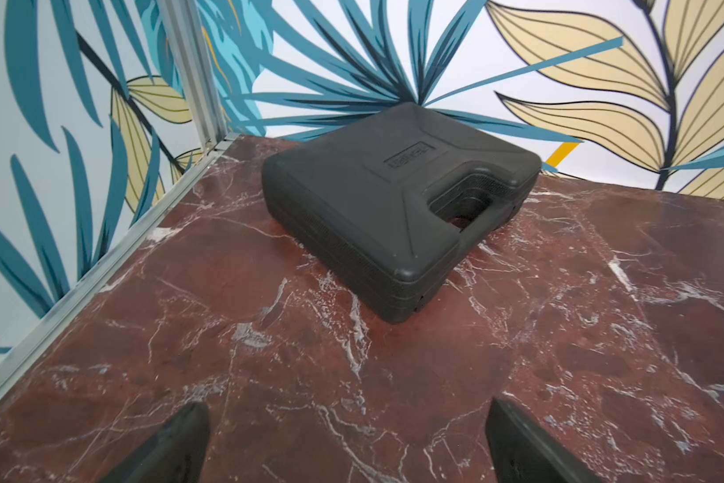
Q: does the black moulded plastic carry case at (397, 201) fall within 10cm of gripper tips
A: no
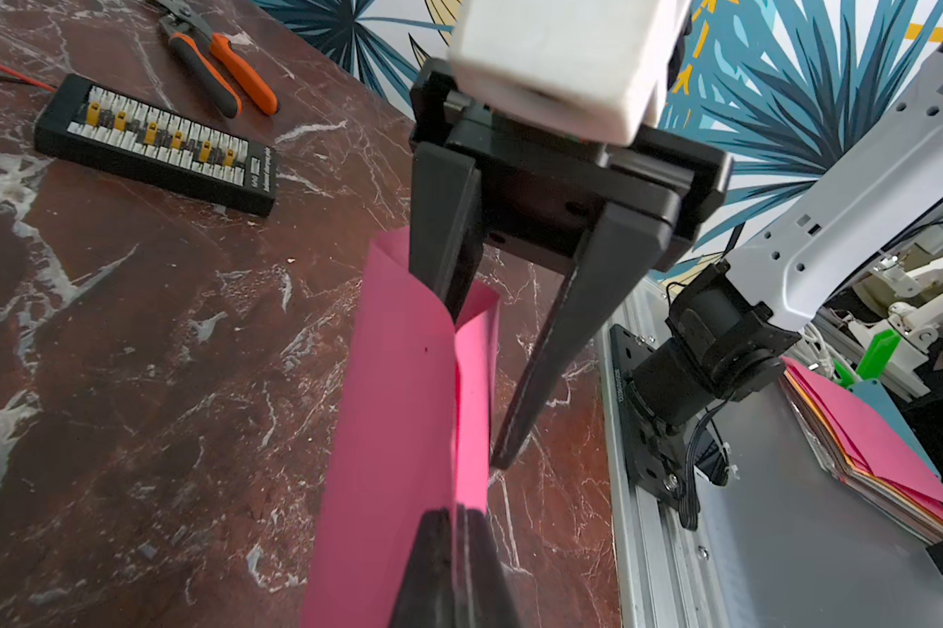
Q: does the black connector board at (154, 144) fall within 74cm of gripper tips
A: yes
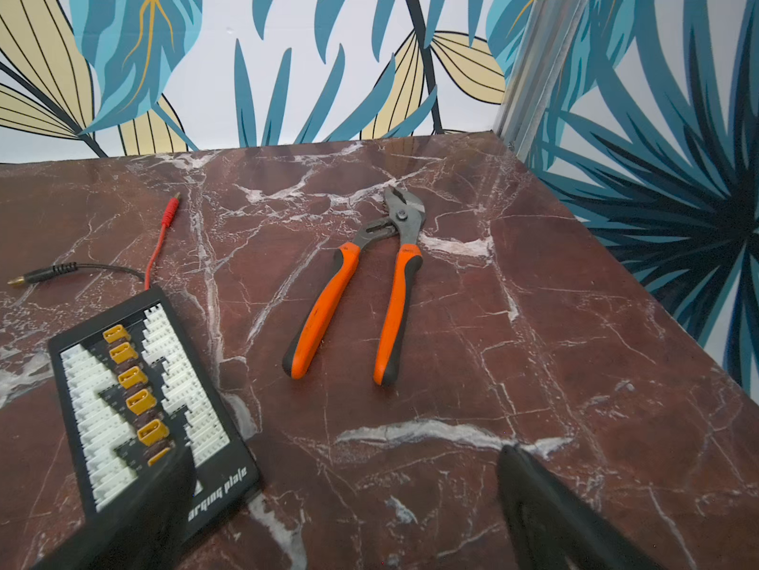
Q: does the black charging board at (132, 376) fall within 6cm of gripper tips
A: no
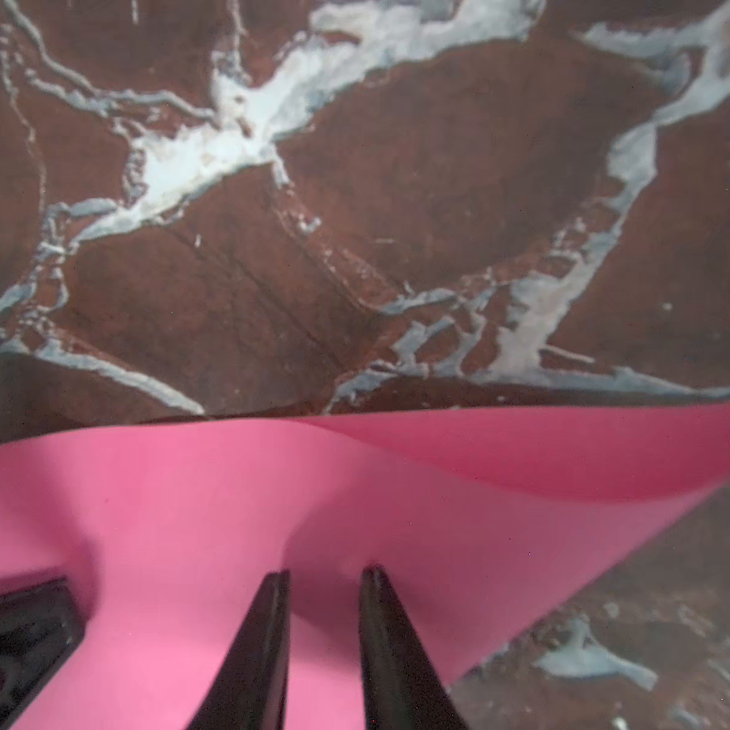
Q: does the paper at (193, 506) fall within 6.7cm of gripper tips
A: yes
